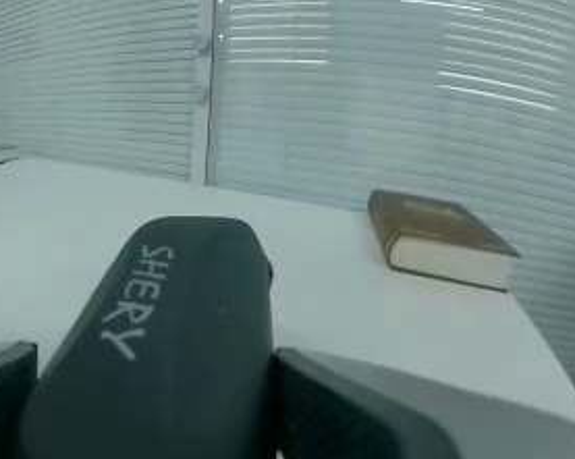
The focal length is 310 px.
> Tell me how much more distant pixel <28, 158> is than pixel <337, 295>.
Approximately 0.305 meters.
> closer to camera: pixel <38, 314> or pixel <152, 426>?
Pixel <152, 426>, I think.
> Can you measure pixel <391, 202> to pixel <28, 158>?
Around 0.876 meters.
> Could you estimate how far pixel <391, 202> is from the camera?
About 0.519 meters from the camera.
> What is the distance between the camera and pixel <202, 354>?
Its depth is about 0.088 meters.
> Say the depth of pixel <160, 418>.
0.066 meters, roughly.
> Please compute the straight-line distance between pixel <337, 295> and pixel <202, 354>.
Close to 0.255 meters.
